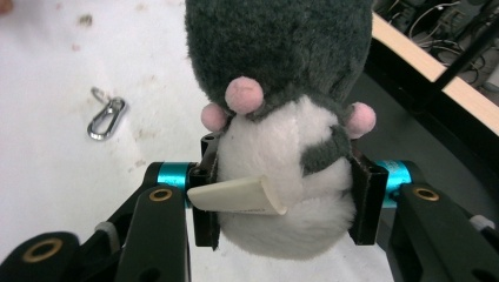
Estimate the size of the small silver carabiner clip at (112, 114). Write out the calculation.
Physical size ≈ 4.8 cm
Edges: (92, 138), (124, 101)
Size in the image = √((124 - 92)² + (138 - 101)²) = 49 px
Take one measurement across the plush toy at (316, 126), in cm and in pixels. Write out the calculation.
Physical size ≈ 5.4 cm
Edges: (213, 130), (373, 125)
Size in the image = √((373 - 213)² + (130 - 125)²) = 160 px
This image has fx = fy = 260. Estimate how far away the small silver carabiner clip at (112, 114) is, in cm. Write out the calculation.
Distance = focal length × physical size / size in the image = 260 × 4.8 / 49 = 25.5 cm
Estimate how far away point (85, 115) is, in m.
0.259
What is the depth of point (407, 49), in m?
0.375
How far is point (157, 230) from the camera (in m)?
0.056
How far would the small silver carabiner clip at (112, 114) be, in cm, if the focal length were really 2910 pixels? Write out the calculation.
Distance = focal length × physical size / size in the image = 2910 × 4.8 / 49 = 285.1 cm
